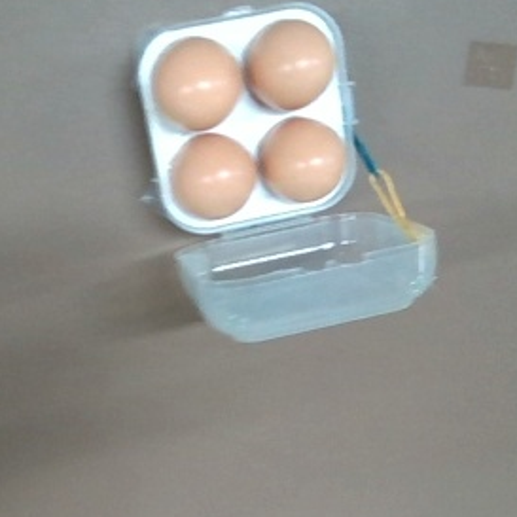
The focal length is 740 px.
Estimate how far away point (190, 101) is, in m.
0.333
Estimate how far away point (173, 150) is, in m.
0.354
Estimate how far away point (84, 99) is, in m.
0.375
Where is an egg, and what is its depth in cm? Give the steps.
Pixel: (290, 61)
Endpoints: (290, 19), (290, 108)
Size in the image = 108 − 19 = 89 px
Real size ≈ 4.1 cm
Depth = focal length × real size ÷ size in the image = 740 × 4.1 ÷ 89 = 34.1 cm
